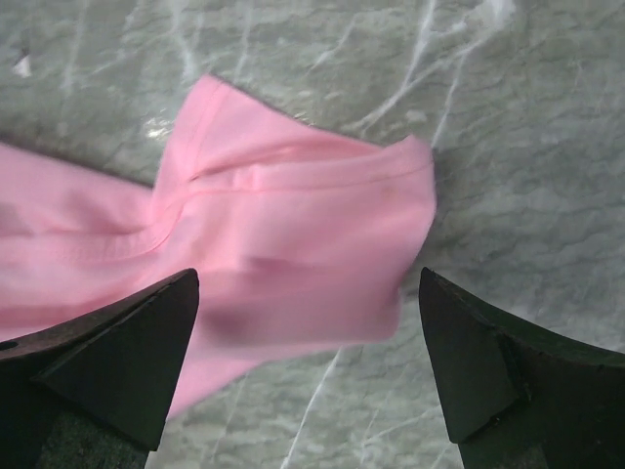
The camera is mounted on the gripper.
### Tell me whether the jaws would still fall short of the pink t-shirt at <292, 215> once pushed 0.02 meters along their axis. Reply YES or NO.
YES

